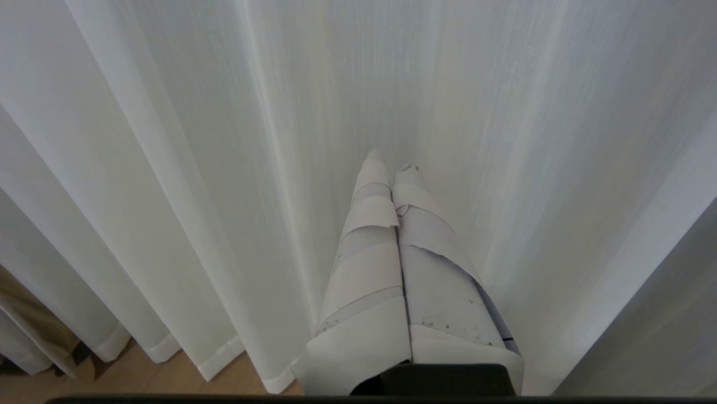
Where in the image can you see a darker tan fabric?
(33,331)

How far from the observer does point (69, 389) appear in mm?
875

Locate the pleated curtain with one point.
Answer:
[224, 141]

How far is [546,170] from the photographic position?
1.351ft

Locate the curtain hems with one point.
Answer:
[221, 356]
